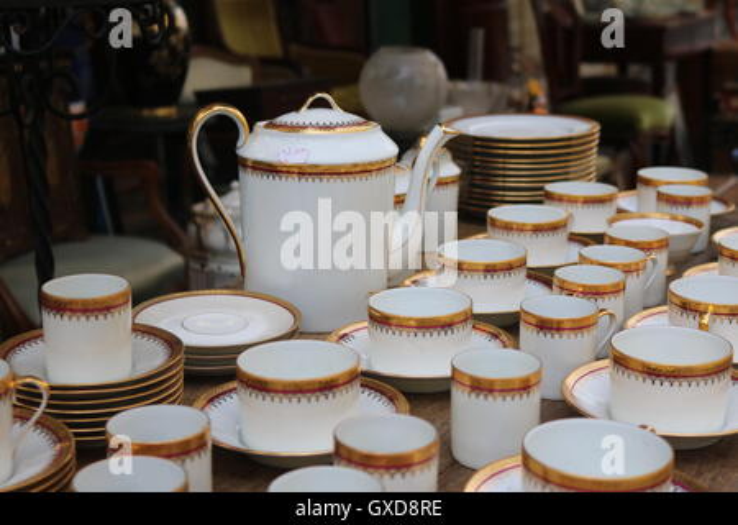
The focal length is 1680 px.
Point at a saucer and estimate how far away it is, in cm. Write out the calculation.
Pixel: (514, 478)
Edge pixels: (471, 478), (706, 489)
Apparent span = √((706 - 471)² + (489 - 478)²) = 235 px
Real span ≈ 15.2 cm
Depth = focal length × real span / apparent span = 1680 × 15.2 / 235 = 108.7 cm
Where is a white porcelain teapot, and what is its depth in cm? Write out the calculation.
Pixel: (320, 205)
Edge pixels: (284, 117), (363, 317)
Apparent span = √((363 - 284)² + (317 - 117)²) = 215 px
Real span ≈ 17.4 cm
Depth = focal length × real span / apparent span = 1680 × 17.4 / 215 = 136.0 cm
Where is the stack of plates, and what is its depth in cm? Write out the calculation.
Pixel: (220, 325)
Edge pixels: (133, 319), (299, 324)
Apparent span = √((299 - 133)² + (324 - 319)²) = 166 px
Real span ≈ 13.3 cm
Depth = focal length × real span / apparent span = 1680 × 13.3 / 166 = 134.6 cm
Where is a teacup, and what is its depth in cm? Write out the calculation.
Pixel: (596, 458)
Edge pixels: (522, 455), (673, 461)
Apparent span = √((673 - 522)² + (461 - 455)²) = 151 px
Real span ≈ 9.6 cm
Depth = focal length × real span / apparent span = 1680 × 9.6 / 151 = 106.8 cm
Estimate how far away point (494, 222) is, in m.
1.498
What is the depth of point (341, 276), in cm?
136.8
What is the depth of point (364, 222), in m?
1.359
